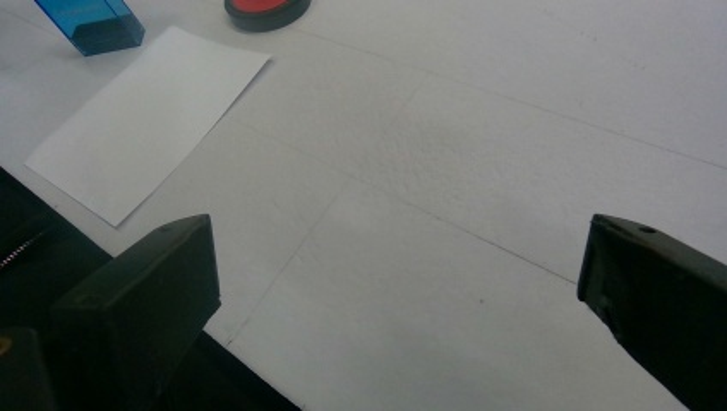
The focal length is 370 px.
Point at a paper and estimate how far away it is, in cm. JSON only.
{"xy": [119, 146], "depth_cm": 24.7}
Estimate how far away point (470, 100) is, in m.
0.226
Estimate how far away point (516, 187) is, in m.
0.194
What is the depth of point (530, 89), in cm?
22.4
